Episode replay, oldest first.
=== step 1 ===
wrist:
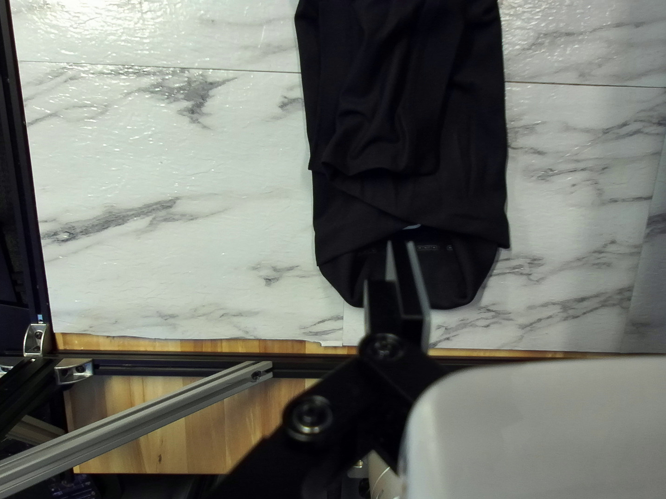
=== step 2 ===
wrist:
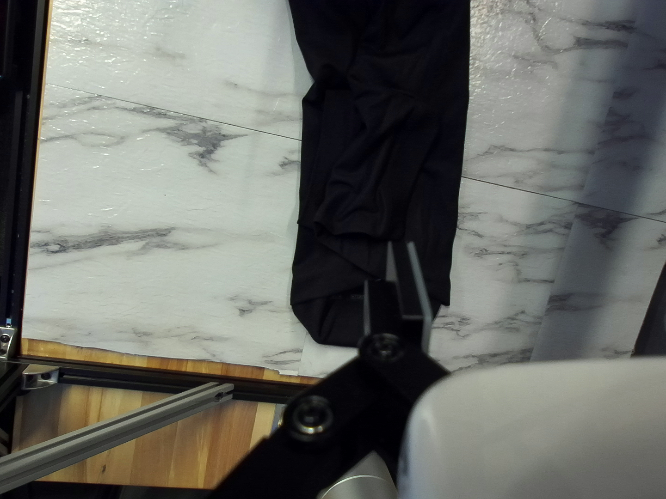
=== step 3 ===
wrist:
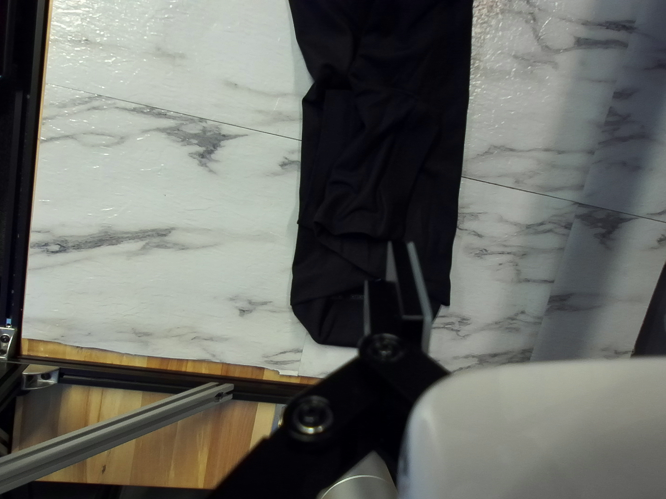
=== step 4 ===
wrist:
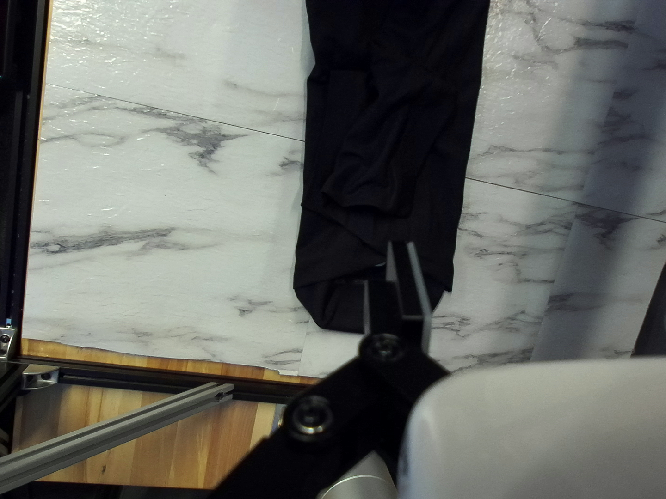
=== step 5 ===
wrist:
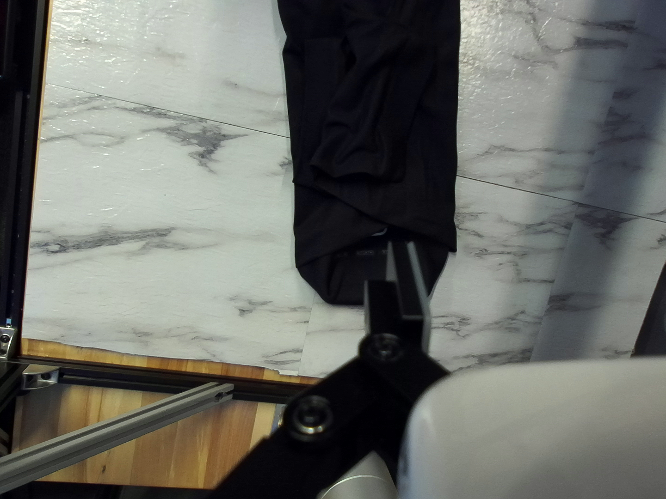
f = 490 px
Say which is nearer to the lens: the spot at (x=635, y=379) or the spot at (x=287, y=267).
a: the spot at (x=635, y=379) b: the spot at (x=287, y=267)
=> a
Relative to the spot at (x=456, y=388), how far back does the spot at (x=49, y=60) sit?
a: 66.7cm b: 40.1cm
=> b
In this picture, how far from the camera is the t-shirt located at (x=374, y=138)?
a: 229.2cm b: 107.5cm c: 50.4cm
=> c
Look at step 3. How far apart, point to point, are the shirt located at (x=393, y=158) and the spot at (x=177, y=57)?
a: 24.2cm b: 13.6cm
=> a
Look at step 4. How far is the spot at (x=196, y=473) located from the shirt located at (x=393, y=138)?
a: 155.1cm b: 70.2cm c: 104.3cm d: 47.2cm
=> d
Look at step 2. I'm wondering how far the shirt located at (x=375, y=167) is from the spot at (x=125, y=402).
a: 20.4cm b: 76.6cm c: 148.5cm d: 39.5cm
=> d
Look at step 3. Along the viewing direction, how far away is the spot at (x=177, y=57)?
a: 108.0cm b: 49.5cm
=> b
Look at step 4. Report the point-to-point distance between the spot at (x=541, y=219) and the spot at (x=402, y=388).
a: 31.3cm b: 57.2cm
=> b
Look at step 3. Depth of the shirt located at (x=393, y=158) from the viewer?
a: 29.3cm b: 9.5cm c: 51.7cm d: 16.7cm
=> c
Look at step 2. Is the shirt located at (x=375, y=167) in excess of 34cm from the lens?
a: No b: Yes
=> b
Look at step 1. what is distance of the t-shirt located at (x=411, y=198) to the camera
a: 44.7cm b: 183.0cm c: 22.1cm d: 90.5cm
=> a
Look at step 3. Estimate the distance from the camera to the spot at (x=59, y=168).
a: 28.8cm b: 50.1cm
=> b
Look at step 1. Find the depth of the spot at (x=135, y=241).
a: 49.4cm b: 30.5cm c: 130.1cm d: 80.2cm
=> a
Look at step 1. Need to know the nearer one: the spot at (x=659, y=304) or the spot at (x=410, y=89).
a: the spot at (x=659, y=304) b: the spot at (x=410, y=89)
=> b
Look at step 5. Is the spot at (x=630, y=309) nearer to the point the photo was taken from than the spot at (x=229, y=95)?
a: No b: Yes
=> a
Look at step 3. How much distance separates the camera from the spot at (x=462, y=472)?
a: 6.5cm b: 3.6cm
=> a
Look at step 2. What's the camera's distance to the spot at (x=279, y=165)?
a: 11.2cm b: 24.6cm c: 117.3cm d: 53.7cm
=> d
